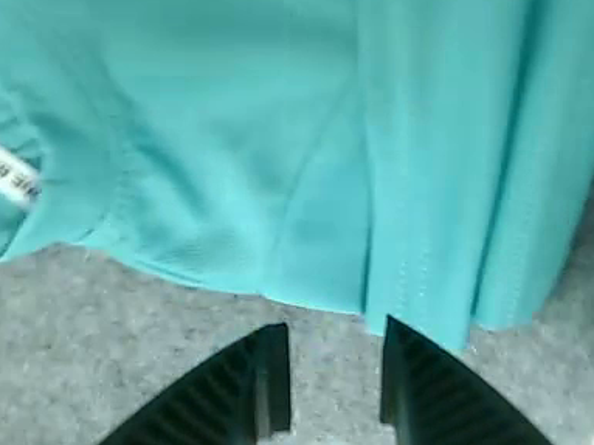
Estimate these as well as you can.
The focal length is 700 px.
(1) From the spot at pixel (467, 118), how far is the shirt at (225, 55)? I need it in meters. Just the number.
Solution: 0.066
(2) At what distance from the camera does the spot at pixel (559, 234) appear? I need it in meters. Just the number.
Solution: 0.185
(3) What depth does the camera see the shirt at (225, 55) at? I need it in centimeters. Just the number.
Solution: 18.9
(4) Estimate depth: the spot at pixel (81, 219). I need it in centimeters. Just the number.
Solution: 18.7
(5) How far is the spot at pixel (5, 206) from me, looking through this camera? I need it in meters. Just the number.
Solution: 0.188
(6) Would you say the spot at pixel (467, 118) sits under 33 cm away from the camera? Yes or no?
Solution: yes
